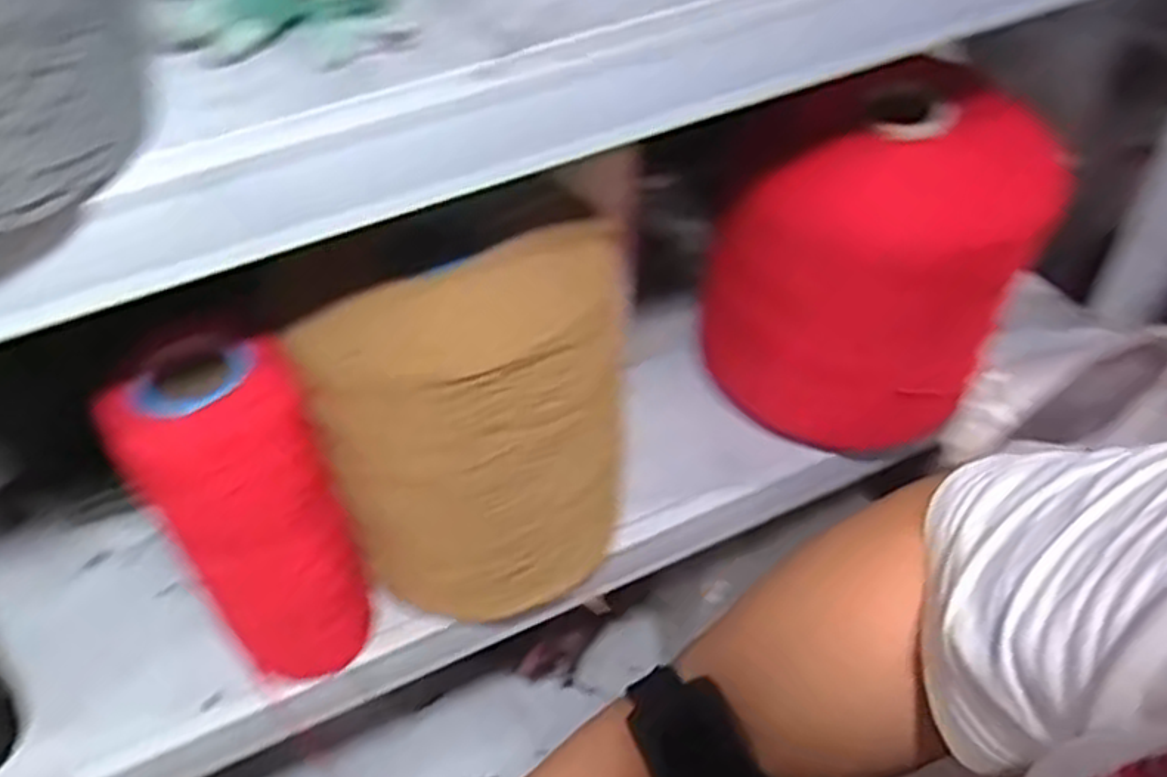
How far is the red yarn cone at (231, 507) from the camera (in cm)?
71.6
